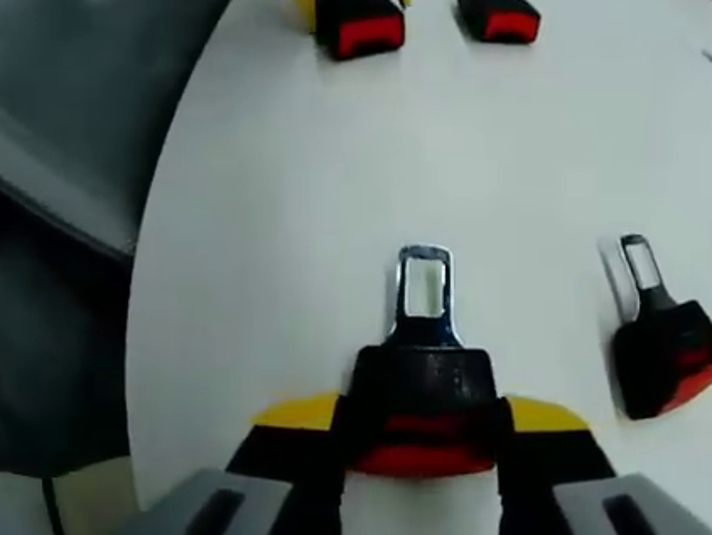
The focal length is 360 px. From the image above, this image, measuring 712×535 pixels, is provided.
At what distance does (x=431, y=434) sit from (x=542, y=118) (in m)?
0.187

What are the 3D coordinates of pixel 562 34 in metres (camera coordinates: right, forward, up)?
(0.175, 0.223, 0.203)

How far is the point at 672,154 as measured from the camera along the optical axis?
0.550 feet

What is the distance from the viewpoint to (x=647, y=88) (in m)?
0.196

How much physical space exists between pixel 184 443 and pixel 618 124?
12.14 inches

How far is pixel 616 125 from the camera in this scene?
179 millimetres

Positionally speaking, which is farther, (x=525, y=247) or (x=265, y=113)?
(x=265, y=113)

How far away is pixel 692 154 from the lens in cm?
16.7

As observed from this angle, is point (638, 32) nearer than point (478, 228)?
No

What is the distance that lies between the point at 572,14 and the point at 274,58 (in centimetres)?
29.5

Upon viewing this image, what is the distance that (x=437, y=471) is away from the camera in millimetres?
105

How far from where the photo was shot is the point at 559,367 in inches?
5.07

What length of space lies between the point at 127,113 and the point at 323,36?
5.99 inches

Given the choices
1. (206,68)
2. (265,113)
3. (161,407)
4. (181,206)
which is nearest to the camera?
(161,407)

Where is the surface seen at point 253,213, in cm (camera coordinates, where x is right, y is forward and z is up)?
(-5.0, 16.8, 2.5)

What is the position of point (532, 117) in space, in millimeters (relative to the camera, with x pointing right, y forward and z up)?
(104, 182, 90)

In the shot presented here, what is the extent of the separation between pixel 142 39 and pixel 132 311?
207 mm

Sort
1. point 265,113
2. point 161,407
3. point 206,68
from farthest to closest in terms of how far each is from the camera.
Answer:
point 206,68 → point 265,113 → point 161,407

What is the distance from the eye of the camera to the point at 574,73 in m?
0.200

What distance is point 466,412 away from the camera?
0.343ft

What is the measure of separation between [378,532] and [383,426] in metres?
0.052

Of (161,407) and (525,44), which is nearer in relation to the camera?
(161,407)

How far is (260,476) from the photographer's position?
66 millimetres
